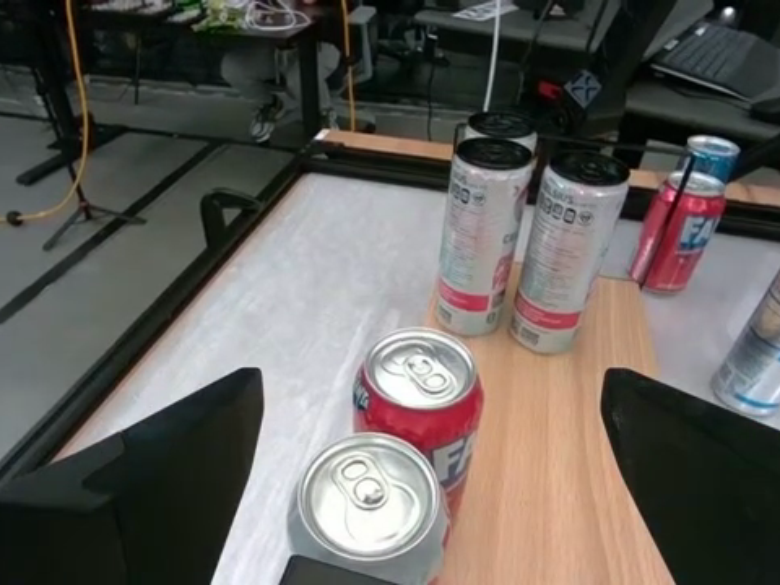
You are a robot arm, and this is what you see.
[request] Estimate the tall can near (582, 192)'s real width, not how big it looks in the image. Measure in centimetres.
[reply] About 5.1 centimetres, judging by the image.
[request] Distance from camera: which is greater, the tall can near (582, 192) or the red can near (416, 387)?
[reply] The tall can sits farther back.
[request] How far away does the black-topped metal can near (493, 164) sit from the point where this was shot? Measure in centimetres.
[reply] 36.0 centimetres from the camera.
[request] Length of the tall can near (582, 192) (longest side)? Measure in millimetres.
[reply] It measures roughly 158 millimetres.
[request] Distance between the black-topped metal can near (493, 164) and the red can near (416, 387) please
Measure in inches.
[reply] About 7.3 inches apart.
